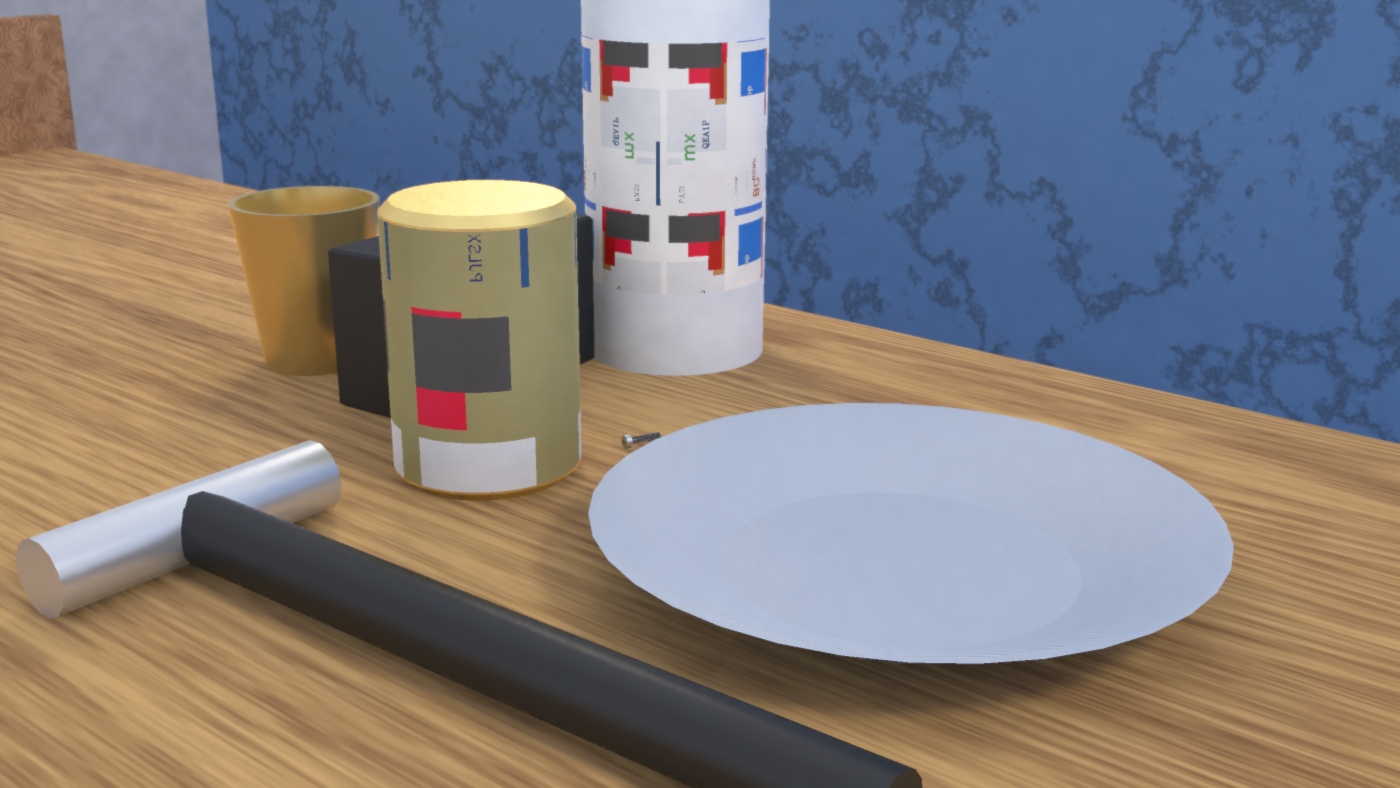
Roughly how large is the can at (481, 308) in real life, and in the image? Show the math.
Actual size: about 12.3 cm
Edges: (475, 180), (490, 499)
Apparent size = sqrt((490 - 475)^2 + (499 - 180)^2) = 319 px
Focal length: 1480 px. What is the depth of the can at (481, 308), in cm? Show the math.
Depth = focal length * actual size / apparent size = 1480 * 12.3 / 319 = 57.1 cm
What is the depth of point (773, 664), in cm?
44.5
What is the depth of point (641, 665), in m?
0.39
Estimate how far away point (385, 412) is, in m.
0.65
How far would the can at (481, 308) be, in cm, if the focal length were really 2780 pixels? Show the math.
Depth = focal length * actual size / apparent size = 2780 * 12.3 / 319 = 107.2 cm
